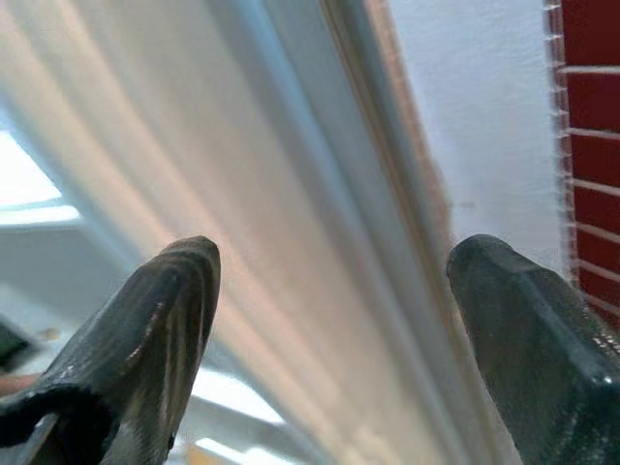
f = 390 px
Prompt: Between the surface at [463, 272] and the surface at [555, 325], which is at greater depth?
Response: The surface at [463, 272]

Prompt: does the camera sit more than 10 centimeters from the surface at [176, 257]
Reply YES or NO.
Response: NO

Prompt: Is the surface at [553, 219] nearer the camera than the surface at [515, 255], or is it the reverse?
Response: The surface at [515, 255]

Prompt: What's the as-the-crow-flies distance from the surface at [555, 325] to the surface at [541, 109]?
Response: 39.3 centimeters

